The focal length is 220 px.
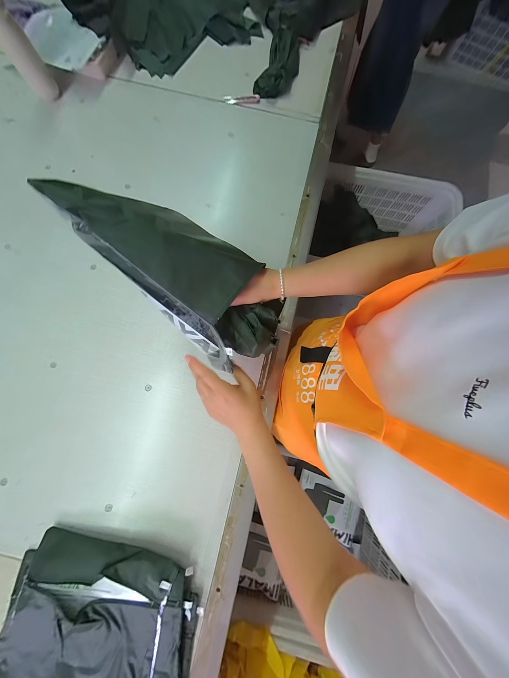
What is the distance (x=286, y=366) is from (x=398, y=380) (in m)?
0.277

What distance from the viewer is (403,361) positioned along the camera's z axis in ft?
0.639

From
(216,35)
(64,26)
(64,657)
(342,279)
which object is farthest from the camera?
(216,35)

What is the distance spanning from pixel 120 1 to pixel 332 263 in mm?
1079

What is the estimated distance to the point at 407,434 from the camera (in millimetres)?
163

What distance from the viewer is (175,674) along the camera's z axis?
1.235ft

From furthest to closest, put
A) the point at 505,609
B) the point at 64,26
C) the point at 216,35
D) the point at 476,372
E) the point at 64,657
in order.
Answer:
the point at 216,35, the point at 64,26, the point at 64,657, the point at 476,372, the point at 505,609

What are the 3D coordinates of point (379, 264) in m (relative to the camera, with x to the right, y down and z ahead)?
(0.177, -0.105, 0.310)

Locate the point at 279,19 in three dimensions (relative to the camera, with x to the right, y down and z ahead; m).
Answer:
(0.075, -0.963, 0.663)

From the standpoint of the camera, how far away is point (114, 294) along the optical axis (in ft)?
1.670

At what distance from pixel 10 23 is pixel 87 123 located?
0.593 feet

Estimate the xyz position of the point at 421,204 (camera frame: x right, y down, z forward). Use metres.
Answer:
(0.968, -0.781, 1.273)

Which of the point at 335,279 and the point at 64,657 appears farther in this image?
the point at 64,657

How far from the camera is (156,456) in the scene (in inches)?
18.43

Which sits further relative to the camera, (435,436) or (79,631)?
(79,631)

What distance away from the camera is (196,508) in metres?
0.446

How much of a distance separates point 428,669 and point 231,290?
33.8cm

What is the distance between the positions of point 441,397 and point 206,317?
10.08 inches

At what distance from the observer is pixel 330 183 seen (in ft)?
3.836

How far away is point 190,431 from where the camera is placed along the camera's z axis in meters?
0.482

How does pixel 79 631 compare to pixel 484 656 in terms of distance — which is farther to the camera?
pixel 79 631

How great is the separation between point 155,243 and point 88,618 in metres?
0.641

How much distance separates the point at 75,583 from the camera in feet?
1.281
